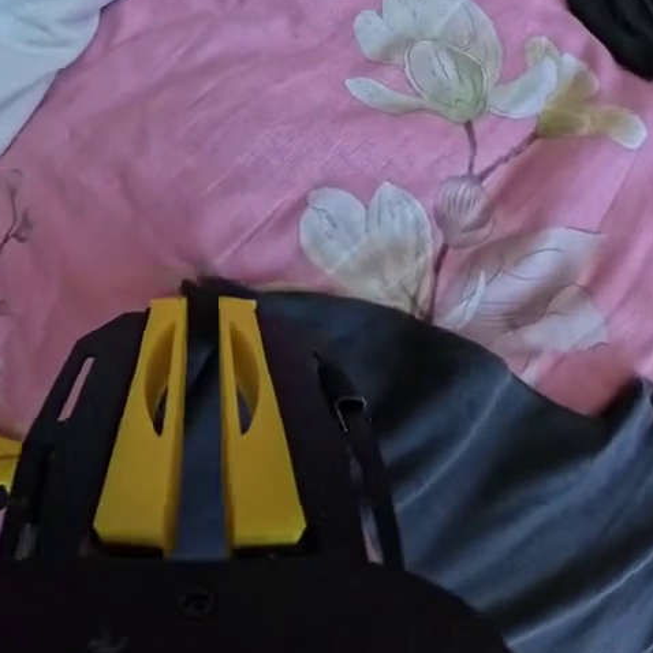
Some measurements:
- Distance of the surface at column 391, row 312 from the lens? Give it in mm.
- 154 mm
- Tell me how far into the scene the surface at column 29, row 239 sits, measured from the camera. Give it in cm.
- 14.6 cm
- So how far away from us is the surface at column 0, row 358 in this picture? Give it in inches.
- 5.6 in
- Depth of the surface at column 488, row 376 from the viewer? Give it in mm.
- 148 mm
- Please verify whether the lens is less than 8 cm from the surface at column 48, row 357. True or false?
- false
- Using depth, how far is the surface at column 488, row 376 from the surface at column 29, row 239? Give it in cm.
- 21.8 cm
